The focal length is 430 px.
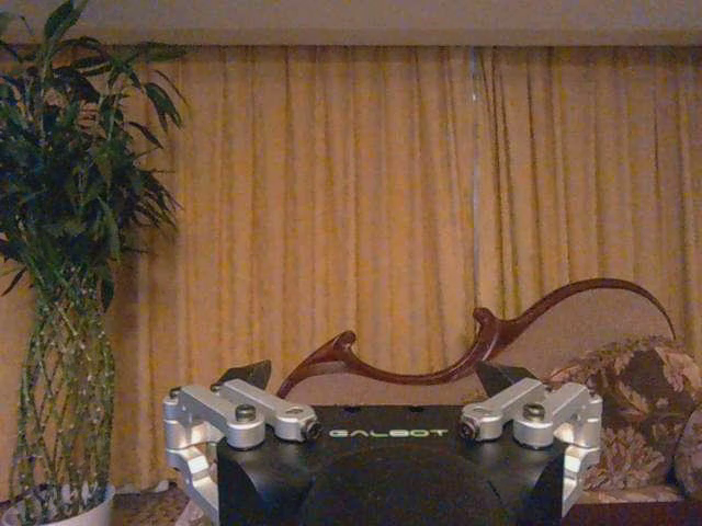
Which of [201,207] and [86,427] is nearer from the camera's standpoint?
[86,427]

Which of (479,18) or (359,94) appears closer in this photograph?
(479,18)

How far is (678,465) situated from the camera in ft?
4.477

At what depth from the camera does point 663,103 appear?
93.43 inches

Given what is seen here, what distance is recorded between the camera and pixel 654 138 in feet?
7.750

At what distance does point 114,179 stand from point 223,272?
78.5cm

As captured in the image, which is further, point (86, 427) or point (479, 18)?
point (479, 18)

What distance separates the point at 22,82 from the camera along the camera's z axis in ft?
5.008

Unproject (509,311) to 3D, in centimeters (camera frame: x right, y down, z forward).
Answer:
(81.7, 22.9, 224.8)

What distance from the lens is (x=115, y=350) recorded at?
2127mm

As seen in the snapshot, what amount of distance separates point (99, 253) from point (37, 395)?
0.589m

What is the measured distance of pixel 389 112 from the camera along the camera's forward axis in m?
2.276

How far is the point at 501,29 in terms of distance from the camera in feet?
6.720

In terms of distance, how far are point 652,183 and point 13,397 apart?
3466 mm

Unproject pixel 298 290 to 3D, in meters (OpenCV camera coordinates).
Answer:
(-0.279, 0.119, 2.234)

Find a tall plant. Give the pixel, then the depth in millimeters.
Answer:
(66, 220), 1446 millimeters

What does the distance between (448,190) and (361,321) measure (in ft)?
2.707

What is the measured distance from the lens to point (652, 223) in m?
2.343
